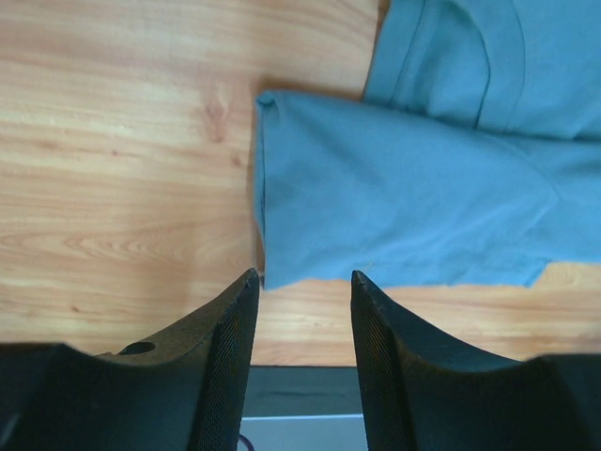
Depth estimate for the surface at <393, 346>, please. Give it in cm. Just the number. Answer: 7.7
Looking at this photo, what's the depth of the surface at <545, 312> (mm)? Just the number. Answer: 419
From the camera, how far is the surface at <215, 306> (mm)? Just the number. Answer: 104
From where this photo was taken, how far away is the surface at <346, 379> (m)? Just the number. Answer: 0.457
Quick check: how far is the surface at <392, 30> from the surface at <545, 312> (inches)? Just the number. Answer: 14.9
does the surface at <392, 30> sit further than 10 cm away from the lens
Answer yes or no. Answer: Yes
